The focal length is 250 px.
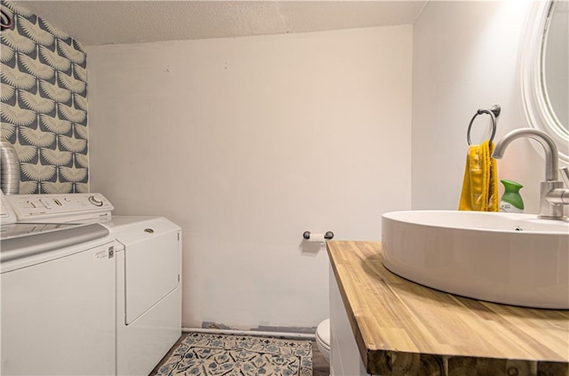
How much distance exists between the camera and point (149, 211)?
1.94m

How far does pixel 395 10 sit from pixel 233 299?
2.25 m

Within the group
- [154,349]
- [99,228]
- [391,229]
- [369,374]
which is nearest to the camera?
[369,374]

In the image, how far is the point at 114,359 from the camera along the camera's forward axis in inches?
47.2

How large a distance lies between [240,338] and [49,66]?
7.54 feet

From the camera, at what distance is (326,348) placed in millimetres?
1232

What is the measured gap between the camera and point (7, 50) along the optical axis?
145 cm

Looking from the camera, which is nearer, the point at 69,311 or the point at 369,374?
the point at 369,374

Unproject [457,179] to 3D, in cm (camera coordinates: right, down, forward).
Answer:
(84, -4, 122)

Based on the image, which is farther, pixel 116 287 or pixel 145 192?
pixel 145 192

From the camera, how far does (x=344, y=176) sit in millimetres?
1784

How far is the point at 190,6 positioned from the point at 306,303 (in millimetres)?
2107

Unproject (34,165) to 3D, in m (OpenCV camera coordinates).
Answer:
(-1.60, -0.14, 1.60)

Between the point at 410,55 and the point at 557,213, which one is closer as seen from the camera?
the point at 557,213

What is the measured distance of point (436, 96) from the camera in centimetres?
142

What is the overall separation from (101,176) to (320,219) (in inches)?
68.6

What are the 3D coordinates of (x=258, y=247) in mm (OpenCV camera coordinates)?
(-194, 441, 1853)

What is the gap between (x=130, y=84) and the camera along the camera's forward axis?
1934 mm

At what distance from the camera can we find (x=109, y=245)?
121 centimetres

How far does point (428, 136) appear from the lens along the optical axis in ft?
4.97

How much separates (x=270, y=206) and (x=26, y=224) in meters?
1.30

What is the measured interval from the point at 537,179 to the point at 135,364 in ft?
6.45

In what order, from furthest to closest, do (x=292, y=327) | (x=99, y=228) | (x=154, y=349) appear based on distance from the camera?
(x=292, y=327)
(x=154, y=349)
(x=99, y=228)
